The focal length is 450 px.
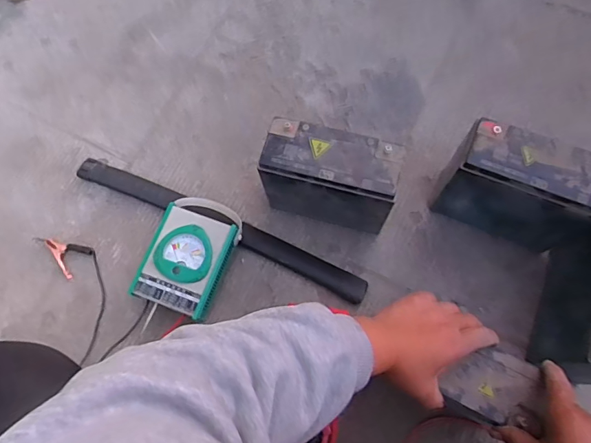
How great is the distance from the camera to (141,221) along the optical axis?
72.2 cm

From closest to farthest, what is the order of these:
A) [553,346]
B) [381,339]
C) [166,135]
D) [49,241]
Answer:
[381,339]
[553,346]
[49,241]
[166,135]

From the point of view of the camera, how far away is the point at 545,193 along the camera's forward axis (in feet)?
1.778

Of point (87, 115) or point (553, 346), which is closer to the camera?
point (553, 346)

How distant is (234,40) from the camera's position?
814mm

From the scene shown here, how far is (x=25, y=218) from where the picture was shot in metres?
0.730

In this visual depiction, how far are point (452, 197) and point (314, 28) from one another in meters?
0.407

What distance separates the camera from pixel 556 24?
2.607 feet

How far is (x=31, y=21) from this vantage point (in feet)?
2.775

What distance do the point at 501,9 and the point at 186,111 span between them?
59.1 centimetres

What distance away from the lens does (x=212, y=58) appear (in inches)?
31.75

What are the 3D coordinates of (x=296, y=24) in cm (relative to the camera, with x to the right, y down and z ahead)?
(0.2, -35.9, 82.3)

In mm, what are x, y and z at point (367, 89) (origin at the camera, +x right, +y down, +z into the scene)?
(123, -227, 783)

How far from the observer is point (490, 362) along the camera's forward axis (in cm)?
48.0

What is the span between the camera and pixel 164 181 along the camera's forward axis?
747 millimetres

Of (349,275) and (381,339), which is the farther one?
(349,275)

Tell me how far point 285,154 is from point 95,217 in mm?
361

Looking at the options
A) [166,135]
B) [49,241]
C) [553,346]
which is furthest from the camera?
[166,135]

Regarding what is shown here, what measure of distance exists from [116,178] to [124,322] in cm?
23.3

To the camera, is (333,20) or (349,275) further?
(333,20)

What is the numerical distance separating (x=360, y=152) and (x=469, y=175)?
14.0cm

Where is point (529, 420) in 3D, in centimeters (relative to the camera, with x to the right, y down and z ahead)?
(23.6, 20.1, 46.1)

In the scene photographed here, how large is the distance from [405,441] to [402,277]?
0.738ft
